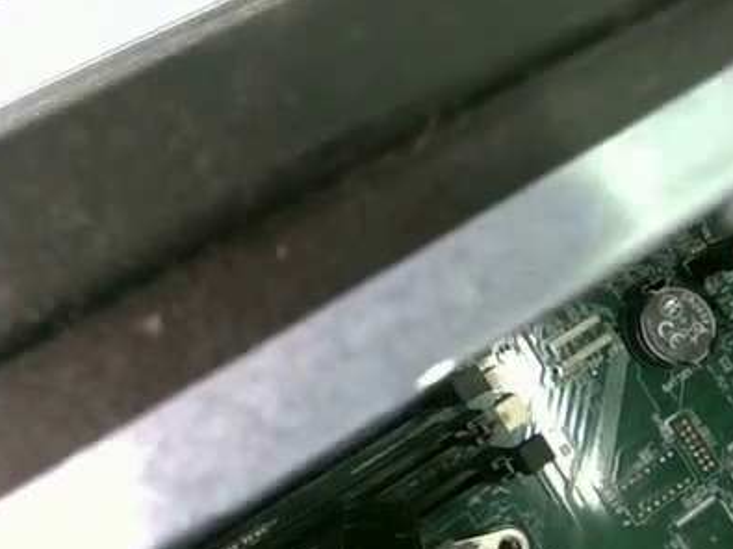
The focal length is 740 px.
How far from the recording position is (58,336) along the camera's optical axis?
3.0cm

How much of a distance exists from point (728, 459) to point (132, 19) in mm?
203

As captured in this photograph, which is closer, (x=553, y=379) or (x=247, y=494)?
(x=247, y=494)

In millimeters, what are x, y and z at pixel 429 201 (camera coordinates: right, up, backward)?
(3, 3, -34)

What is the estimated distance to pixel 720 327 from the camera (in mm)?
198

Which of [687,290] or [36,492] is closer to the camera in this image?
[36,492]

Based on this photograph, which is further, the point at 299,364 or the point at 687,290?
the point at 687,290

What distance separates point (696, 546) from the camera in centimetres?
18.5

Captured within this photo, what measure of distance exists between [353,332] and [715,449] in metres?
0.187

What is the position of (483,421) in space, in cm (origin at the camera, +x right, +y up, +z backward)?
(2.7, -3.4, -17.3)

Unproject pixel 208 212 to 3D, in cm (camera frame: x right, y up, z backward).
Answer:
(-0.7, 0.3, -3.1)

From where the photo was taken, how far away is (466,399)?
0.574 feet

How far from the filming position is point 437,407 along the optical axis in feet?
0.589

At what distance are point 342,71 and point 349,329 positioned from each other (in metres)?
0.012

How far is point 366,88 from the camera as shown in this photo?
0.033m

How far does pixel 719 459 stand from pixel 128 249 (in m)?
0.195

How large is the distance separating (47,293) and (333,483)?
0.502 feet

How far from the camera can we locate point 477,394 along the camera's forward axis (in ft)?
0.575

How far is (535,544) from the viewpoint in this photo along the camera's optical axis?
179mm

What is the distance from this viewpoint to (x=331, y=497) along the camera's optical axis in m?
0.173
